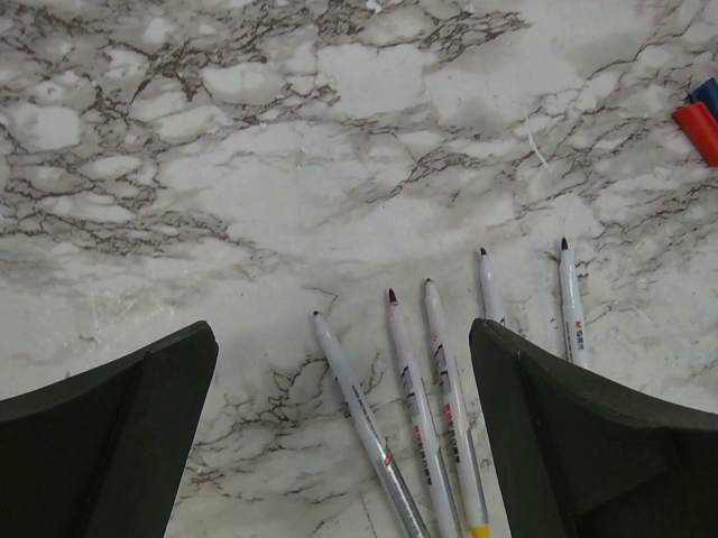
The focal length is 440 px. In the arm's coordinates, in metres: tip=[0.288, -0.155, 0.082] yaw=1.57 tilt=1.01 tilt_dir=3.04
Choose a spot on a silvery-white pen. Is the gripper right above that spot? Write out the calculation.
Silvery-white pen: pixel (447, 369)
Spot straight below the gripper: (326, 329)
Error right in the picture ≈ 0.061 m
Error up in the picture ≈ -0.021 m
Picture right, in the arm's axes = (cos(yaw), sin(yaw)) = (cos(1.57), sin(1.57)) = (0.001, 1.000)
Picture up, in the arm's axes = (-sin(yaw), cos(yaw)) = (-1.000, 0.001)
Move = error right * picture right + error up * picture up = 0.061 * (0.001, 1.000) + (-0.021) * (-1.000, 0.001) = (0.021, 0.061) m
Goal = tip + move = (0.288, -0.155) + (0.021, 0.061) = (0.309, -0.094) m
Length of the move = sqrt(0.021^2 + 0.061^2) = 0.065 m
Lined up (within 0.02 m)? 0.065 >= 0.02, so no
